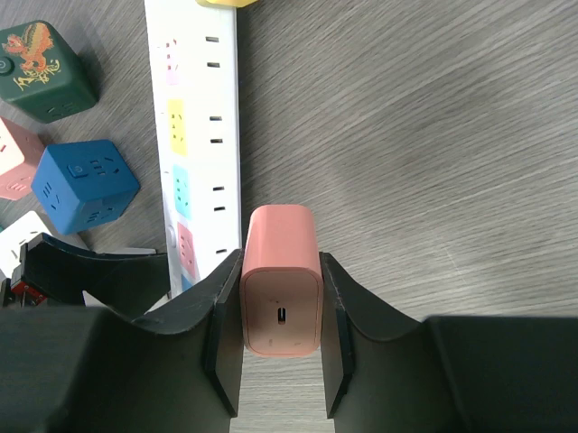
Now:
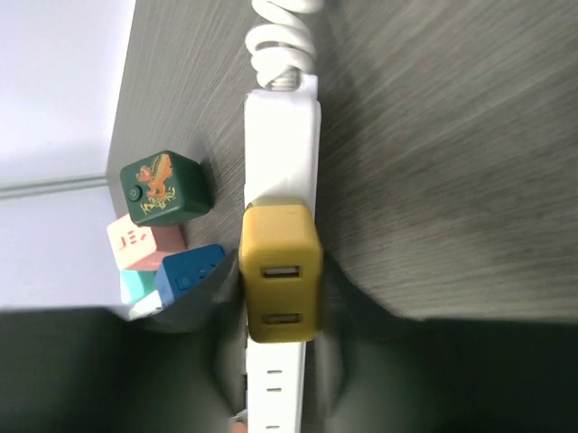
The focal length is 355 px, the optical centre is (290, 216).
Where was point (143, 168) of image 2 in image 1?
[11, 37]
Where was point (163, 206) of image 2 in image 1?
[45, 80]
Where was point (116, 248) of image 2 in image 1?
out of view
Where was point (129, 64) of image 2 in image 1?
out of view
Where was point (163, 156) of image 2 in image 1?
[39, 25]
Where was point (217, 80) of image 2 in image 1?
out of view
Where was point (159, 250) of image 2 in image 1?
[28, 162]
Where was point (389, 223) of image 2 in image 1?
[298, 35]
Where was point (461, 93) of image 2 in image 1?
out of view
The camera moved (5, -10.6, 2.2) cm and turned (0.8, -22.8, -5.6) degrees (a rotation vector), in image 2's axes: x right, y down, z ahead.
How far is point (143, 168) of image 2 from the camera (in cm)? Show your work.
In image 1: (11, 37)
Lens distortion: small
Corrected for the turn = (11, 37) rotated by (-0.8, 22.8, 5.6) degrees = (207, 59)
Disparity in y = 59 - 168 = -109 px
Pixels from centre = 59 - 216 = -157 px
Depth = (focal length * move down - pixels from centre * move ahead) / disparity = (355 * (-10.6) - (-157) * 2.2) / (-109) = (-3763 - (-345.4)) / (-109) = -3417.6 / (-109) = 31.4 cm
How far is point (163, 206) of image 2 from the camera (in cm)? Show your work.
In image 1: (45, 80)
Lens distortion: small
Corrected for the turn = (45, 80) rotated by (-0.8, 22.8, 5.6) degrees = (227, 93)
Disparity in y = 93 - 206 = -113 px
Pixels from centre = 93 - 216 = -123 px
Depth = (focal length * move down - pixels from centre * move ahead) / disparity = (355 * (-10.6) - (-123) * 2.2) / (-113) = (-3763 - (-270.6)) / (-113) = -3492.4 / (-113) = 30.9 cm
